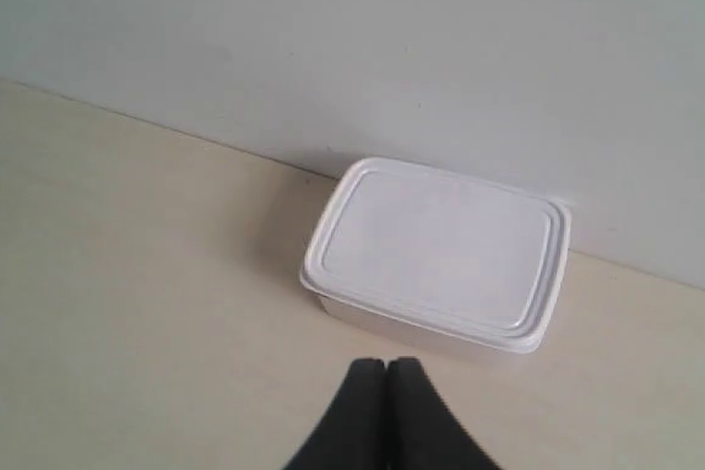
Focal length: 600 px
<question>sideways move needed to align with the white container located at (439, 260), in centimetres? Answer in JSON. Use signs: + is right.</question>
<answer>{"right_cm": 4.7}</answer>
